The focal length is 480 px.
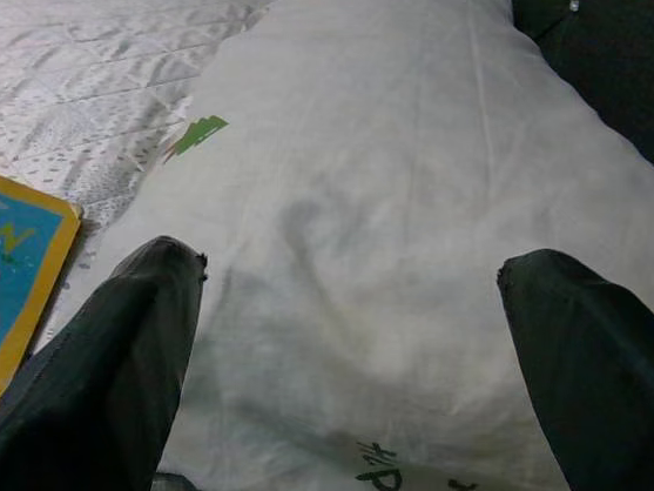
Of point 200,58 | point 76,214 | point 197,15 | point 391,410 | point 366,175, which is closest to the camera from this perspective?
point 391,410

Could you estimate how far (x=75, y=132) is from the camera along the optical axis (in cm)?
52.1

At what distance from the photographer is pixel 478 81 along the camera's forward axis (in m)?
0.283

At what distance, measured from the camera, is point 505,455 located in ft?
0.599

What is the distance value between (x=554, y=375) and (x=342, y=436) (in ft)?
0.469

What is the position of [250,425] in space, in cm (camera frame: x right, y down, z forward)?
(-3.5, 8.3, 22.0)

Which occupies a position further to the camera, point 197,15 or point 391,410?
point 197,15

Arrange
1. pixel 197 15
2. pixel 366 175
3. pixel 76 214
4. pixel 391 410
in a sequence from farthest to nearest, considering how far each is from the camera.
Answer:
pixel 197 15 > pixel 76 214 > pixel 366 175 > pixel 391 410

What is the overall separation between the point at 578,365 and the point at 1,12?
3.267ft

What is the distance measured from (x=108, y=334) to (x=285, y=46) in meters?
0.314

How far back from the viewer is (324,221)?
0.696ft

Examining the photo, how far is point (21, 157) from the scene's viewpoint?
472 millimetres

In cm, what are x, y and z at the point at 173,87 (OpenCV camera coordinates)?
(-20.5, -21.0, 63.3)

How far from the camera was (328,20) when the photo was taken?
362 millimetres

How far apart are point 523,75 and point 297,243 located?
200mm

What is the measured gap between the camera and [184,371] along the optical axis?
9.7 cm

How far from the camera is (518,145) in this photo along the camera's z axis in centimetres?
23.5

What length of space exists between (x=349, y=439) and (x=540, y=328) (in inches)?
5.59

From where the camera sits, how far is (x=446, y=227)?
201mm

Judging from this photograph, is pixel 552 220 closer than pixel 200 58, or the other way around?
pixel 552 220

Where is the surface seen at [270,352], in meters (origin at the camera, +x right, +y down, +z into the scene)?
(-0.024, 0.046, 0.204)

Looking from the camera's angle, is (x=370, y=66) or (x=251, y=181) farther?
(x=370, y=66)

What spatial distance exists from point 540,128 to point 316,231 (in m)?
0.134
